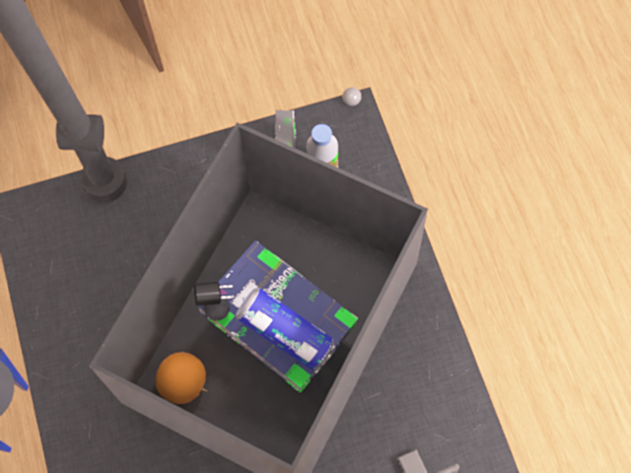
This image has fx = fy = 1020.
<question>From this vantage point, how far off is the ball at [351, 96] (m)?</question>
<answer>1.69 meters.</answer>
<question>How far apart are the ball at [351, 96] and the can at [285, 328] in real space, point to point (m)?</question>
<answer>0.48 meters.</answer>
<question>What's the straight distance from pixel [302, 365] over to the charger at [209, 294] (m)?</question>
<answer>0.17 meters.</answer>
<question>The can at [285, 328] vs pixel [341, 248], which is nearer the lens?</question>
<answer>The can at [285, 328].</answer>
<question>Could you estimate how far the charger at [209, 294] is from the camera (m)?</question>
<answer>1.42 meters.</answer>
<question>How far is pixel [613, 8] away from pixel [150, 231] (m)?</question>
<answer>1.63 meters.</answer>
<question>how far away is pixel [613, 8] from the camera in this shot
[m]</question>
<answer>2.73 meters.</answer>
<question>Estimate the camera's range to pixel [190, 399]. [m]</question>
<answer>1.49 meters.</answer>
